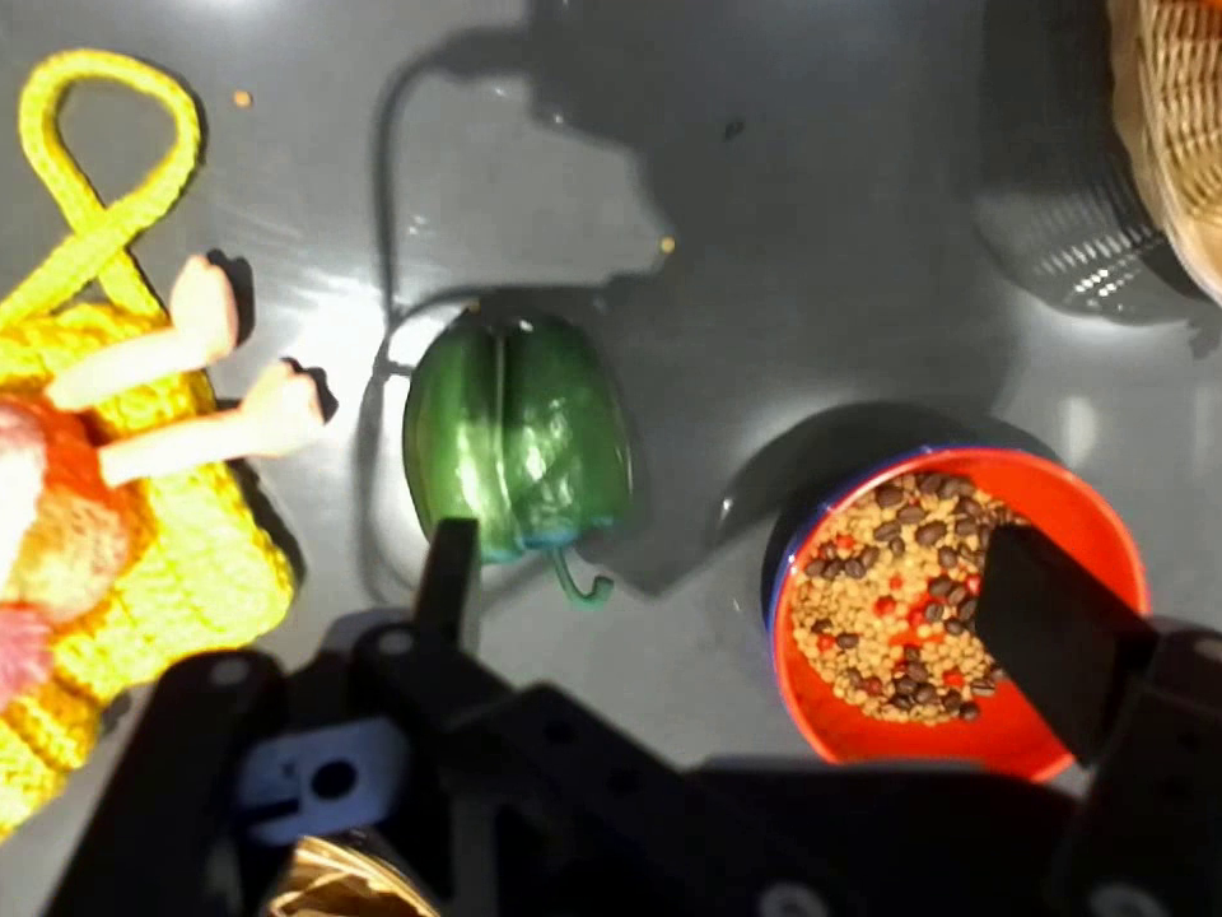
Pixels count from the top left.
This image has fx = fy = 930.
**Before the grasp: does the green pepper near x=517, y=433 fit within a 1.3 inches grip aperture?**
no

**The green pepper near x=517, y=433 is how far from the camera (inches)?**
11.2 inches

